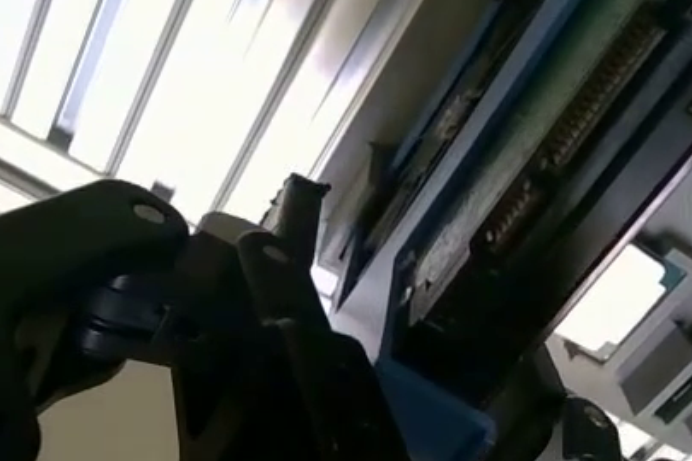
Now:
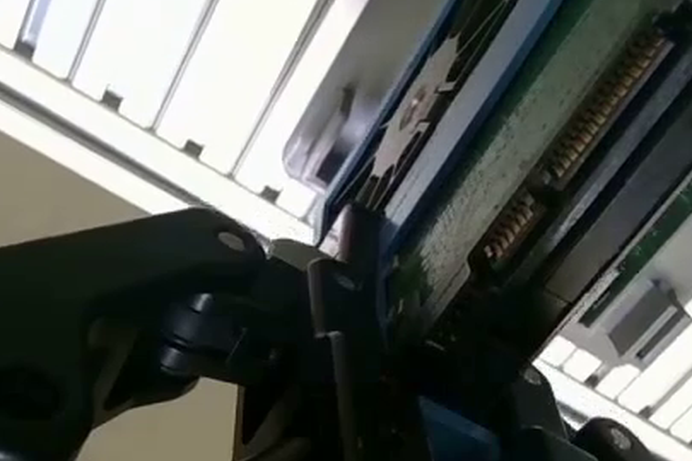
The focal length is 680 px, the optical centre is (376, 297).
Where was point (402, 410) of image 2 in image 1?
on the gripper
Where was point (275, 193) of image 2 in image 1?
hidden
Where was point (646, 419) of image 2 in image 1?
out of view
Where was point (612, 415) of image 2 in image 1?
out of view
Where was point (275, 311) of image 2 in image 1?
on the gripper
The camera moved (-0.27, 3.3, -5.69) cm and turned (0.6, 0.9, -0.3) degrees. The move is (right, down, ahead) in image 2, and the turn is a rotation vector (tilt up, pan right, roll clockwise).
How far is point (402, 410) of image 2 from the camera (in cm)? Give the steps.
In image 1: it moves with the camera, so can't triangulate
Depth ≈ 9.2 cm
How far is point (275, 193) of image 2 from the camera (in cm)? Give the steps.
In image 1: hidden, so can't triangulate
Depth ≈ 32.3 cm
